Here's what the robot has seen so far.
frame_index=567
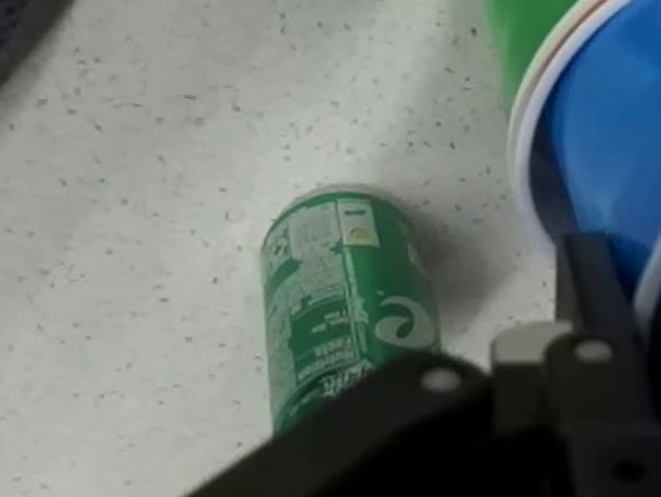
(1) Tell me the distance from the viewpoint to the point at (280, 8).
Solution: 0.336 m
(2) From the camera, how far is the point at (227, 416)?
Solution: 0.450 m
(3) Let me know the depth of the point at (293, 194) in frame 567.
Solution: 0.382 m
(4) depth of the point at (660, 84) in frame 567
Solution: 0.165 m
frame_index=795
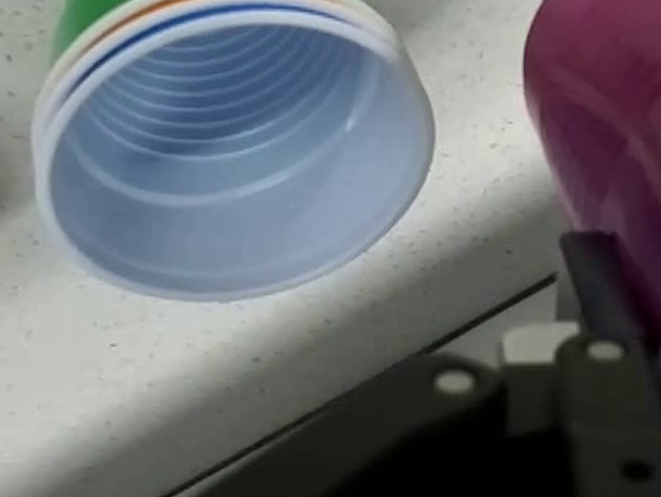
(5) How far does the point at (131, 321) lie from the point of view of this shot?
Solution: 0.508 m
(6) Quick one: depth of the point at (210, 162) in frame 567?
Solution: 0.370 m
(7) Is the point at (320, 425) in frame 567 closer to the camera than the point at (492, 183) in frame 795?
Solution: Yes
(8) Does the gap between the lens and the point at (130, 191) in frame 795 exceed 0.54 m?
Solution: No
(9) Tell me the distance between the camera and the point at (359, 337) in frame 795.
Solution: 0.556 m
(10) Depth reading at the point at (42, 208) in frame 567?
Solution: 0.375 m
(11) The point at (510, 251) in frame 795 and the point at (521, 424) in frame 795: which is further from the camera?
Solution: The point at (510, 251) in frame 795
